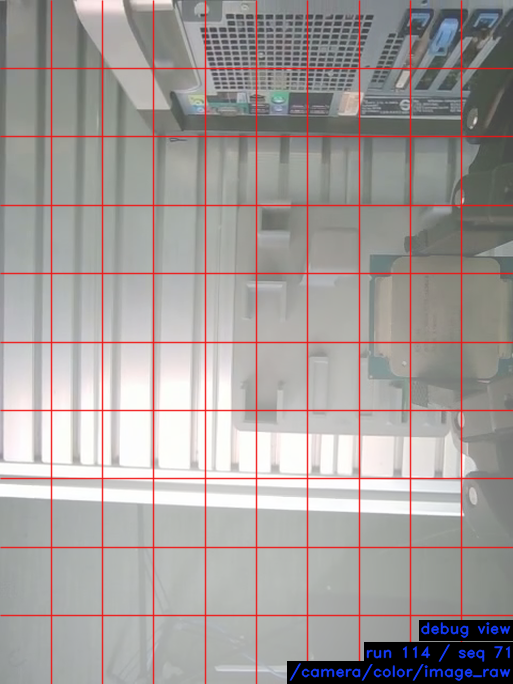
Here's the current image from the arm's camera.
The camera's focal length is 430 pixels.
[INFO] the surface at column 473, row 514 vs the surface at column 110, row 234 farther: the surface at column 110, row 234
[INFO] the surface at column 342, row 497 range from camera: 41 cm
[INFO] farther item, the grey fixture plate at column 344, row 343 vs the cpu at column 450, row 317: the grey fixture plate
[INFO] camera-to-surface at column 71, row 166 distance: 41 cm
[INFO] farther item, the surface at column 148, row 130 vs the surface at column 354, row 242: the surface at column 148, row 130
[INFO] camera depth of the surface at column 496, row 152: 11 cm
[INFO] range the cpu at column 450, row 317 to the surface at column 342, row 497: 31 cm
